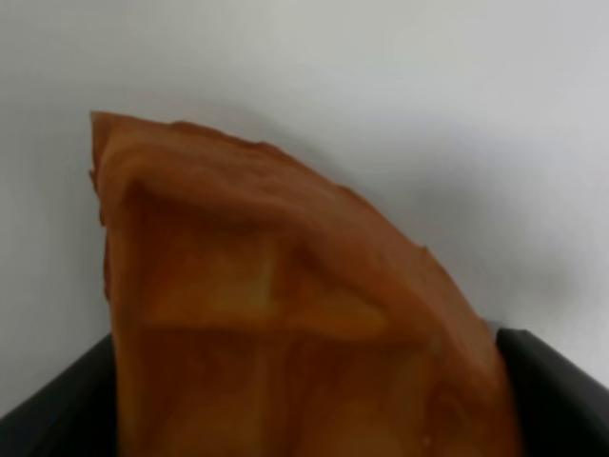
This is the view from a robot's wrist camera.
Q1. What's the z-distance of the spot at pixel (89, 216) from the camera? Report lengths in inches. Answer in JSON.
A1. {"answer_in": 4.8}

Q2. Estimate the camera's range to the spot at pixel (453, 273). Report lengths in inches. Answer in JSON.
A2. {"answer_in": 5.0}

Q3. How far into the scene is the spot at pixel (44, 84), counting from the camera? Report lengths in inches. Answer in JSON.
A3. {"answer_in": 4.7}

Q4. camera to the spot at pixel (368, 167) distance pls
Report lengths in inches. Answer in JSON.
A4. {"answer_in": 4.9}

